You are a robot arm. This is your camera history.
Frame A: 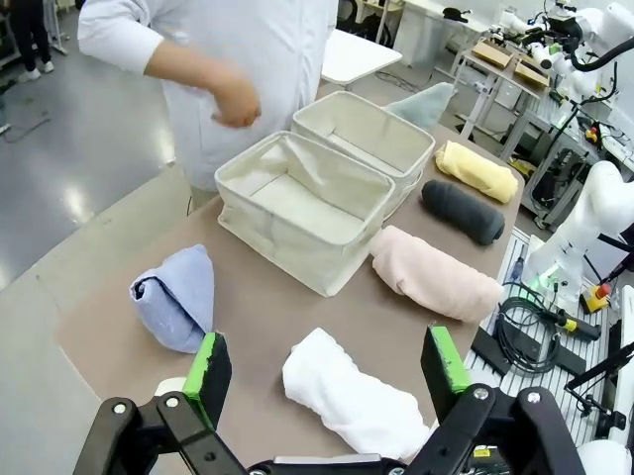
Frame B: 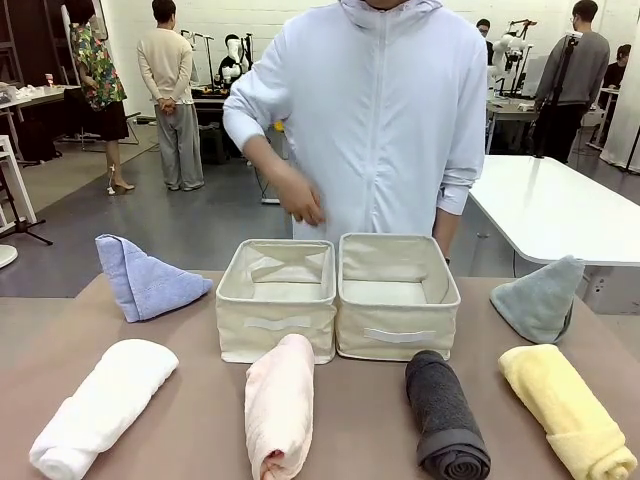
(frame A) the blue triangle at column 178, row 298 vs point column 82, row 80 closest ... The blue triangle at column 178, row 298
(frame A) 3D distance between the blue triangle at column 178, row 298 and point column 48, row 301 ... 1.429 meters
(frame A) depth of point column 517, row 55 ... 2.241 meters
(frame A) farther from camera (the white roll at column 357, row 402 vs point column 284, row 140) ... Point column 284, row 140
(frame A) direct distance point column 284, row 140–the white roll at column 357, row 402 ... 0.532 meters
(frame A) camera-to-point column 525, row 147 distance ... 2.763 meters
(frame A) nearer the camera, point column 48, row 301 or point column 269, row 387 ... Point column 269, row 387
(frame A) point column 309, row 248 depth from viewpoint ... 0.573 meters
